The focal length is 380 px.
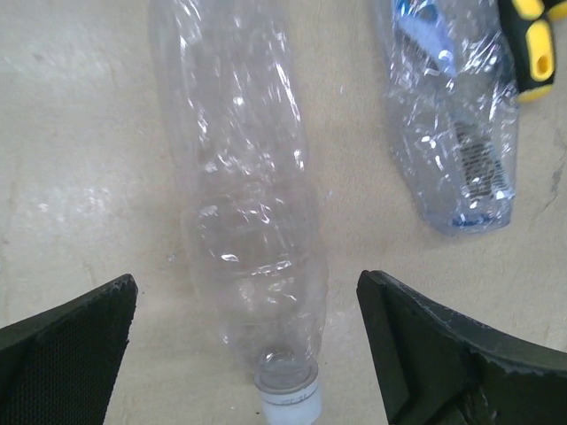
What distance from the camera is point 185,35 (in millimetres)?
193

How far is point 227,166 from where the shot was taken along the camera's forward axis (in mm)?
202

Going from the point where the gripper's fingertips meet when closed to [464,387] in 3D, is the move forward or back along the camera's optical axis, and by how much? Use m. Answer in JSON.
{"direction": "back", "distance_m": 0.071}

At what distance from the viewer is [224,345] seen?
20.9cm

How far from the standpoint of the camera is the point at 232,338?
0.210 m

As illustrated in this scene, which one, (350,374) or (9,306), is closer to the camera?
(9,306)

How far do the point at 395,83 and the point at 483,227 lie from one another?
8.9 centimetres

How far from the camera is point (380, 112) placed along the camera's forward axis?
217 mm

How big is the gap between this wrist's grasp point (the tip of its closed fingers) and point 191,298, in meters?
0.070

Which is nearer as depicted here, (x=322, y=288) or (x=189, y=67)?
(x=189, y=67)

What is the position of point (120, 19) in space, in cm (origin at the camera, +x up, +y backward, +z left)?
(9.5, -18.6, 8.1)

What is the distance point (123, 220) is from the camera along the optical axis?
193mm

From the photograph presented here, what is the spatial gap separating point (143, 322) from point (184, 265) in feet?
0.122

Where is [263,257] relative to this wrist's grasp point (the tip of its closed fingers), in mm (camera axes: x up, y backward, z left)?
(1, -62, 0)

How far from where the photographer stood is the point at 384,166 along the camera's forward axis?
0.220 m

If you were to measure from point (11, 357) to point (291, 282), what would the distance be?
0.154m

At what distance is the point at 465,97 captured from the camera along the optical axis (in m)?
0.196

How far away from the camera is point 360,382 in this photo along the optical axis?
0.228 metres

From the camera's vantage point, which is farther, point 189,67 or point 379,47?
point 379,47

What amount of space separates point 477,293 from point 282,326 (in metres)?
0.125

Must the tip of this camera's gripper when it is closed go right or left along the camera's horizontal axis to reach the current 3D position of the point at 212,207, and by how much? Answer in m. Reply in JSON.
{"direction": "left", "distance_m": 0.027}

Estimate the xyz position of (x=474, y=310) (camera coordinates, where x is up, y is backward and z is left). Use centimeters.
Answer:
(-6.1, -24.0, -11.9)

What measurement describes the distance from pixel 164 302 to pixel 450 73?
0.190 metres

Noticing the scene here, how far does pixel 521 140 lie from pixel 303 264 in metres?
0.156

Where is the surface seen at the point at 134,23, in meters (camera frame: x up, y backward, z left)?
(0.094, -0.187, 0.074)
